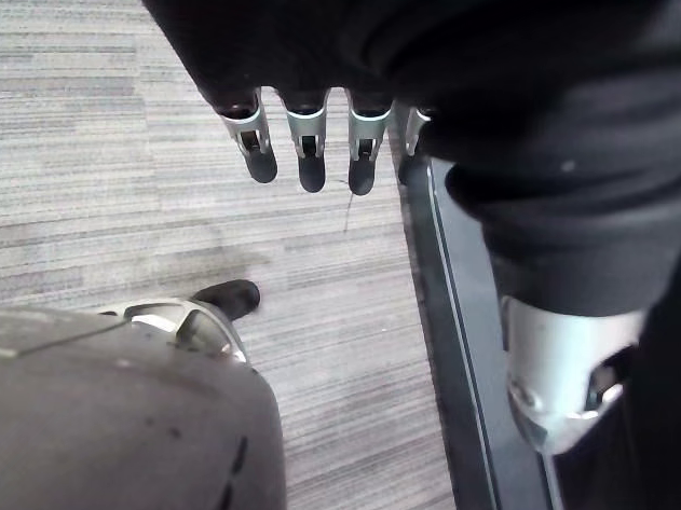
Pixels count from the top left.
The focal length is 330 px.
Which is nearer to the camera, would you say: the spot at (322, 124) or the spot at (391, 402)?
The closer one is the spot at (322, 124).
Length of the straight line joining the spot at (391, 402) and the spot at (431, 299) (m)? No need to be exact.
It comes to 0.22 meters.
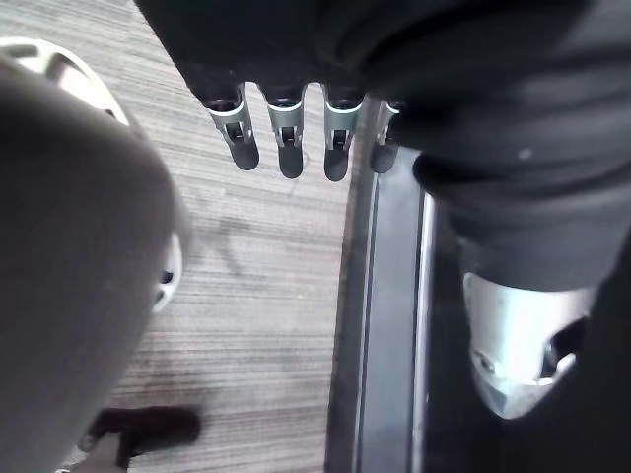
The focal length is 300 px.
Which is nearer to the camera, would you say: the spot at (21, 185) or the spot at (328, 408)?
The closer one is the spot at (21, 185).
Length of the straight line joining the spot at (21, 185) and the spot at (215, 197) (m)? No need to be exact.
It comes to 0.47 meters.
